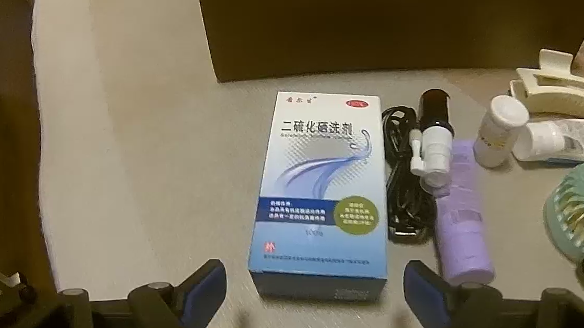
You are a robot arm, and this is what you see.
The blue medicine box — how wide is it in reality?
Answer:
6.4 cm.
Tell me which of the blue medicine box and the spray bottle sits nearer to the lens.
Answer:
The blue medicine box.
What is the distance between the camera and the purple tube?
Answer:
20.4 cm.
